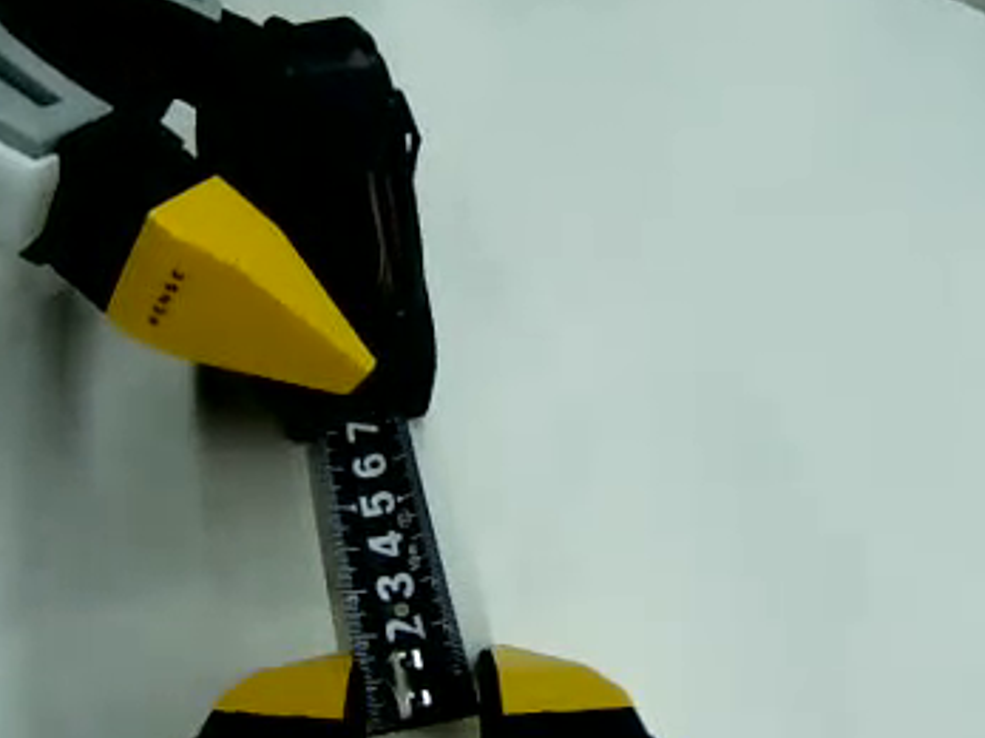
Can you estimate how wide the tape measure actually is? 2.4 cm
